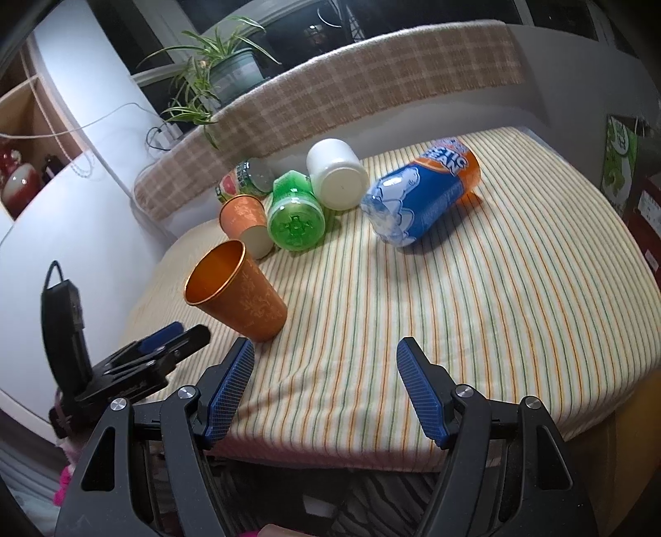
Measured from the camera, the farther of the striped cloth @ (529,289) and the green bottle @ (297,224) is the green bottle.
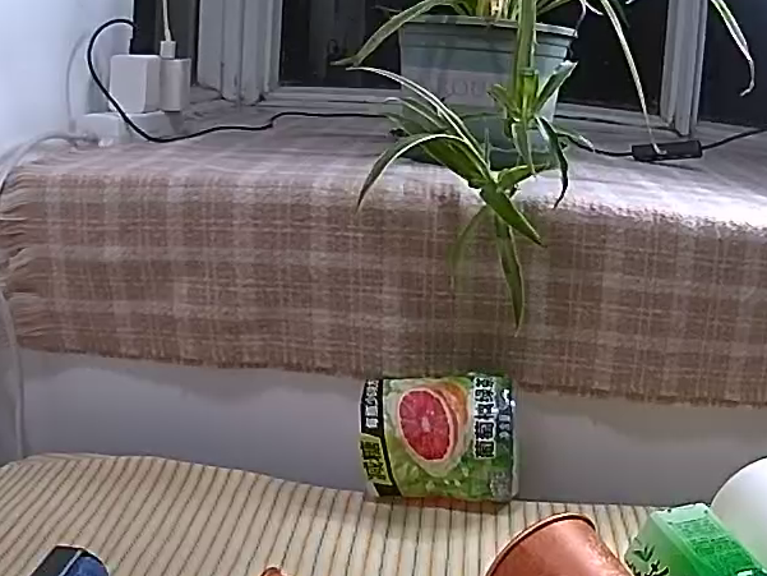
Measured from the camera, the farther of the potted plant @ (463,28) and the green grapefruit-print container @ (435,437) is the potted plant.
